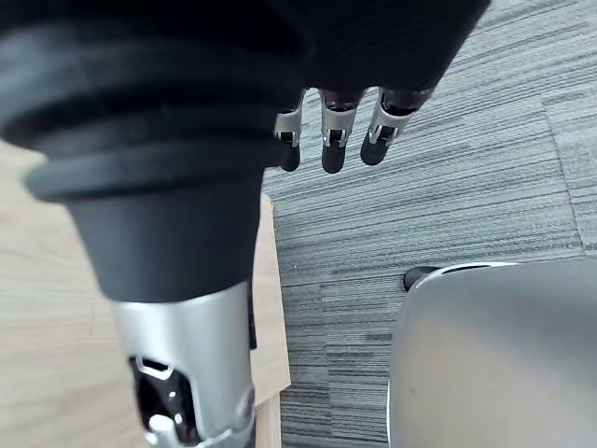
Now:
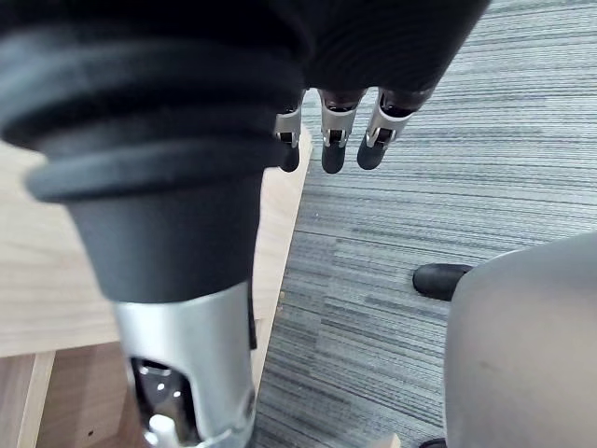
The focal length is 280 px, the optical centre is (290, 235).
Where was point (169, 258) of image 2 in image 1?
on the gripper
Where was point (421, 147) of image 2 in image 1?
[372, 184]
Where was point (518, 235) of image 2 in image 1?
[483, 240]
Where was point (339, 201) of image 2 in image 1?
[312, 247]
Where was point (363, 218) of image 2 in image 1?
[339, 259]
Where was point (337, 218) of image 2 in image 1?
[315, 265]
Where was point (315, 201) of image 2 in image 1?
[291, 254]
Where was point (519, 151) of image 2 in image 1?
[456, 167]
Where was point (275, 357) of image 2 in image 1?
[291, 425]
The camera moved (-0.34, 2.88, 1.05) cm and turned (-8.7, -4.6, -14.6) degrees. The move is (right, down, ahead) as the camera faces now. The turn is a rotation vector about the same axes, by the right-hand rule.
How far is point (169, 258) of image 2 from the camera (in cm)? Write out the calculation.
Match in image 1: it moves with the camera, so can't triangulate
Depth ~ 5.4 cm
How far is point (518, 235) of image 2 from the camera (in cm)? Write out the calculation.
Match in image 1: (483, 240)
Lens distortion: small
Without the rotation = (483, 240) rotated by (8.7, 4.6, 14.6) degrees = (514, 251)
Disparity in y = 251 - 235 = 16 px
Pixels from centre = 251 - 235 = 16 px
Depth = (focal length * move down - pixels from centre * move ahead) / disparity = (280 * 2.88 - 16 * 1.05) / 16 = (806.4 - 16.8) / 16 = 789.6 / 16 = 49.4 cm
